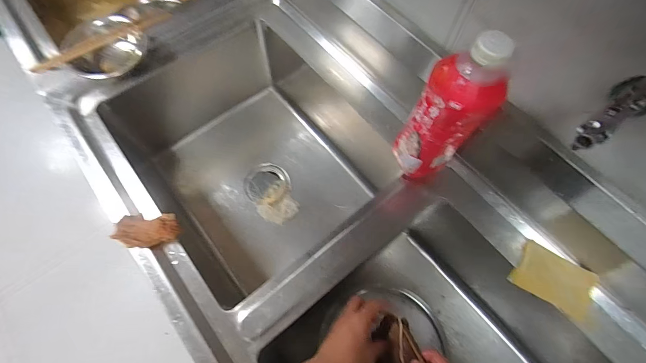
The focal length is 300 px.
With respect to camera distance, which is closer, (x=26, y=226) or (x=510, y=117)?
(x=510, y=117)

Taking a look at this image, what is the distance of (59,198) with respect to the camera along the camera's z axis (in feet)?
4.603

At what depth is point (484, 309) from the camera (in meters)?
0.660

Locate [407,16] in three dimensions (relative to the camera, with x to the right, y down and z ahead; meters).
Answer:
(0.145, -0.283, 0.522)

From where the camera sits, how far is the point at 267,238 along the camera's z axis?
0.747 meters

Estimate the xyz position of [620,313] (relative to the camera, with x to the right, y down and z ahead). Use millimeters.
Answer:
(441, 196, 451)

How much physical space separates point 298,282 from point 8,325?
1.383m

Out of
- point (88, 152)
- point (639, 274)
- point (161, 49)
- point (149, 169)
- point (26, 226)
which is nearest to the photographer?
point (639, 274)

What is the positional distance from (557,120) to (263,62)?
0.645 metres

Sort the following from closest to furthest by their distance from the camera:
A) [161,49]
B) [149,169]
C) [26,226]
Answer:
[161,49] → [149,169] → [26,226]

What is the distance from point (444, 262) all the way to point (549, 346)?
23.2 cm

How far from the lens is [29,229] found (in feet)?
4.380

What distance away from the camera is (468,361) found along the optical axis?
650 millimetres

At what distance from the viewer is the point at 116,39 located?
0.606 metres

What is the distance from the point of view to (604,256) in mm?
436

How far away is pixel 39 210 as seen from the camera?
1373 mm

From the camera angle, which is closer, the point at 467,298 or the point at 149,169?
the point at 467,298

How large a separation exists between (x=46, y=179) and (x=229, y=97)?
1203mm

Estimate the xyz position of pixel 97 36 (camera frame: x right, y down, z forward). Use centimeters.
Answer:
(-43.7, -28.1, 59.0)

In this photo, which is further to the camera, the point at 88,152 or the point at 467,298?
the point at 467,298

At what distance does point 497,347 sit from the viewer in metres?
0.643

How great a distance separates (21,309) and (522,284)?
1.669 metres

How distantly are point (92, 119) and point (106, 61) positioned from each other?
0.433 ft
